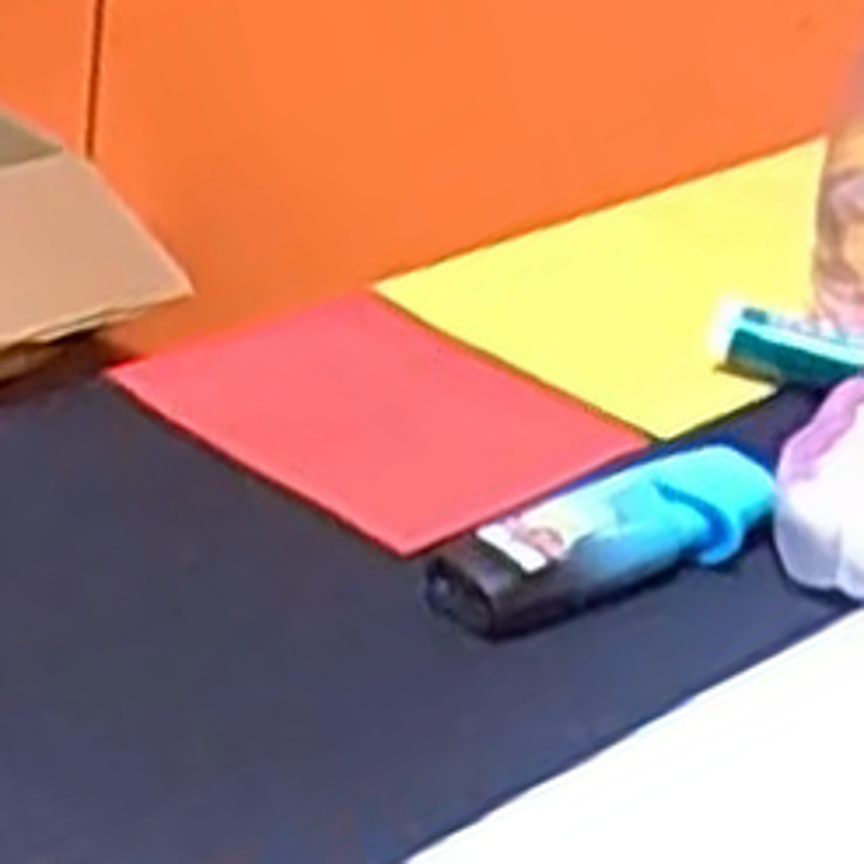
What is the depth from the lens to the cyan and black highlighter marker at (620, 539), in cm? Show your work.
Opposite edges: (427, 599), (774, 481)
Actual size parallel to the image plane ≈ 7.4 cm
Apparent size = √((774 - 427)² + (599 - 481)²) = 367 px
Focal length ≈ 2490 px
Depth = focal length × actual size / apparent size = 2490 × 7.4 / 367 = 50.2 cm
